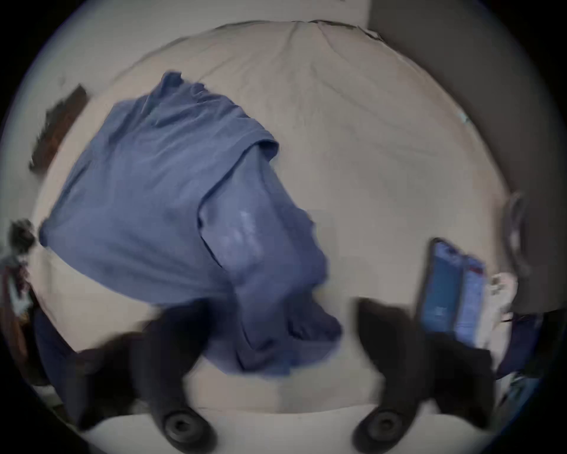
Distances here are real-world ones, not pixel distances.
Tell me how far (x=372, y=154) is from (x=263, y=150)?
0.396 ft

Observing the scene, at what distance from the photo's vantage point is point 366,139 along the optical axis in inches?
6.57

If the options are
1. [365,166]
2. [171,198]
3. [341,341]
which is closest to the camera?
[341,341]

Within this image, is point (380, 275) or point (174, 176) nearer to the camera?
point (380, 275)

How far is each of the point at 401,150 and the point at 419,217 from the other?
90 mm

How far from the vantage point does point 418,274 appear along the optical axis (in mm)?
134

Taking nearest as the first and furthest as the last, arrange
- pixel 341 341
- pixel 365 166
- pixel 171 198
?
1. pixel 341 341
2. pixel 365 166
3. pixel 171 198

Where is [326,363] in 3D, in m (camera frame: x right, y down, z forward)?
(0.040, 0.125, 0.118)

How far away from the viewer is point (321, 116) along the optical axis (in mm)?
174

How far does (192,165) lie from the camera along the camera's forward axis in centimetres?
20.0

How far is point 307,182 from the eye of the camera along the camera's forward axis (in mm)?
152

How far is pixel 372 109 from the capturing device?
183mm

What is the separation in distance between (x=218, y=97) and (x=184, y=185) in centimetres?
13.1

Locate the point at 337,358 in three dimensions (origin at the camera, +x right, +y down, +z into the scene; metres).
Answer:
(0.050, 0.121, 0.119)

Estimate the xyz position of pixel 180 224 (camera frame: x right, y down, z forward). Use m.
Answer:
(-0.126, -0.003, 0.181)

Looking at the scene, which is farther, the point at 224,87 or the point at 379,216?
the point at 224,87

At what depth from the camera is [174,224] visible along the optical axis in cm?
18.2

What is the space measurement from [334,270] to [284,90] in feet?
0.790

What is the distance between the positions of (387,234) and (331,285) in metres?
0.074

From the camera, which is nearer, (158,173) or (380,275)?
(380,275)

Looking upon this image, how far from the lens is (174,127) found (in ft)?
0.723

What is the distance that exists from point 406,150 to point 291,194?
17.0 cm

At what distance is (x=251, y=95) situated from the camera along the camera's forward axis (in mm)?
185
